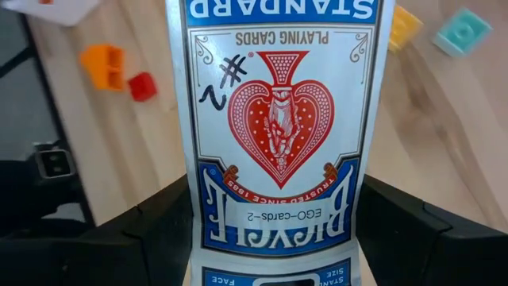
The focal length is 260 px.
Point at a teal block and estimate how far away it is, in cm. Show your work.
Position in the image: (463, 32)
Endpoints: (448, 21), (474, 46)
Apparent size = √((474 − 448)² + (46 − 21)²) = 36 px
True size ≈ 3.4 cm
Depth = focal length × true size ÷ apparent size = 260 × 3.4 ÷ 36 = 24.6 cm
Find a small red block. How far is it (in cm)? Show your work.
Position in the image: (141, 84)
Endpoints: (136, 76), (148, 98)
Apparent size = √((148 − 136)² + (98 − 76)²) = 25 px
True size ≈ 3.5 cm
Depth = focal length × true size ÷ apparent size = 260 × 3.5 ÷ 25 = 36.4 cm
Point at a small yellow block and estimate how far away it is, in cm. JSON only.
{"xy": [406, 25], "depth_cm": 26.0}
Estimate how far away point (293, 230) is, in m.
0.086
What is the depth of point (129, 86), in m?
0.365
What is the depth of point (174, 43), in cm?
7.3
